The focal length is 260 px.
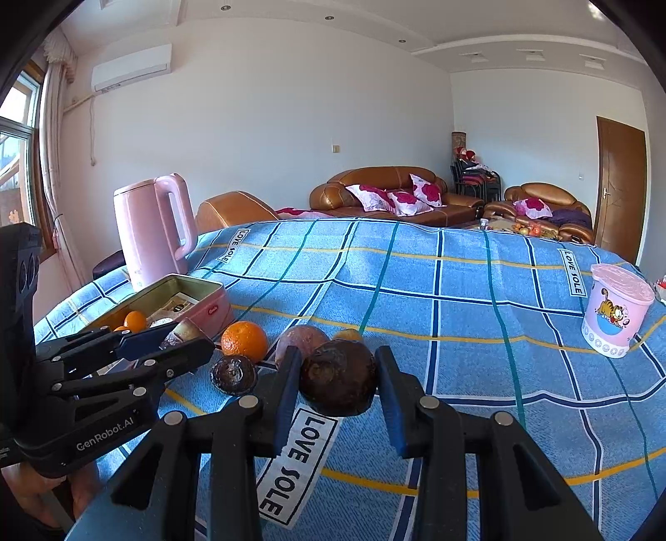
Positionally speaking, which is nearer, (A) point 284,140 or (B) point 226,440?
(B) point 226,440

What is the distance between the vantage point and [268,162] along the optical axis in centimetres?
225.0

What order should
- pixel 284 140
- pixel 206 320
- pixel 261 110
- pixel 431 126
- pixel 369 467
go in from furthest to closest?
1. pixel 431 126
2. pixel 284 140
3. pixel 261 110
4. pixel 206 320
5. pixel 369 467

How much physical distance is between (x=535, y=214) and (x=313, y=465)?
11.030 ft

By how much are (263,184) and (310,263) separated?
2235 mm

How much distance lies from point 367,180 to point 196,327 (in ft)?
9.072

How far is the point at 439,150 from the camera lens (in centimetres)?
345.8

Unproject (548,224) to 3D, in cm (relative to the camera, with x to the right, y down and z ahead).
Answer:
(240.0, -70.0, 208.7)

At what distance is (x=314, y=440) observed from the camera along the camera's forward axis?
158 mm

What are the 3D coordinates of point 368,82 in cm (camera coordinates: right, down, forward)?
(40.2, -256.6, 244.7)

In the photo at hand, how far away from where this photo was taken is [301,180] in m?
2.510

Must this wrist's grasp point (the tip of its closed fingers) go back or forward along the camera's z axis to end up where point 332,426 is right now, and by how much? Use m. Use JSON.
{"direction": "forward", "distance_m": 0.039}

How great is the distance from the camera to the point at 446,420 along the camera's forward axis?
6.6 cm

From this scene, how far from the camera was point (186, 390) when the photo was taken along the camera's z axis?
0.197 m

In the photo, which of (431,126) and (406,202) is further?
(431,126)

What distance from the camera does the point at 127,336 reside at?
0.427 ft

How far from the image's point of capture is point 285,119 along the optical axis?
2.165 metres

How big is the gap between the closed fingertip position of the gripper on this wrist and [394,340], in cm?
13.4

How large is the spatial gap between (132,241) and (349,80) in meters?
3.116

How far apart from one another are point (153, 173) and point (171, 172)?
18.0cm

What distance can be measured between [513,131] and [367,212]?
3061mm

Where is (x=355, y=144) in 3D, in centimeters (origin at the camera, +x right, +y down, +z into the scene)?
(22.5, -167.5, 268.7)

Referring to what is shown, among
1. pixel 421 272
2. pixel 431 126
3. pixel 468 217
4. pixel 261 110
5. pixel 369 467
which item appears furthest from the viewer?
pixel 431 126

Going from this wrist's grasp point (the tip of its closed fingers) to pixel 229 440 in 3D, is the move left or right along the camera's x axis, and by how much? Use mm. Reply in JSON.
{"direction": "left", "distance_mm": 31}

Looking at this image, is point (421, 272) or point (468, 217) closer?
point (421, 272)

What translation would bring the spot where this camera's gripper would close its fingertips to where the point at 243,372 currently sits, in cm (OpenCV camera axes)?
(-7.9, 3.6, 6.7)

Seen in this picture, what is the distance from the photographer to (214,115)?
1.774 m
